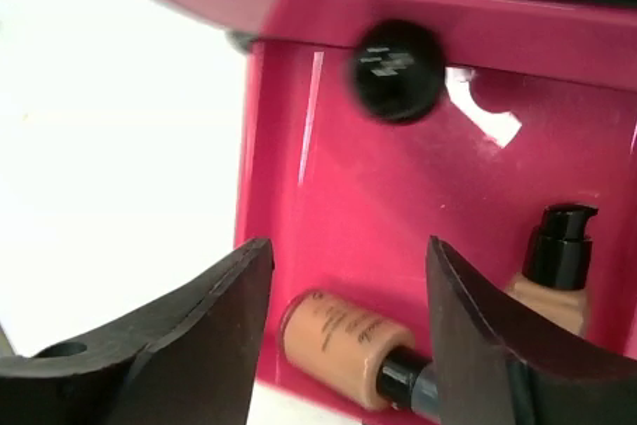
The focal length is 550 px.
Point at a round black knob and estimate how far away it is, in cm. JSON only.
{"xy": [400, 59], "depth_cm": 14.7}
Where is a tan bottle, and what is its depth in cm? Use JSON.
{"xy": [340, 342], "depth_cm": 22.6}
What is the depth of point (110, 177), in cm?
38.4
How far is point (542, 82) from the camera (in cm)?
21.6
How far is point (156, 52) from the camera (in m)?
0.38
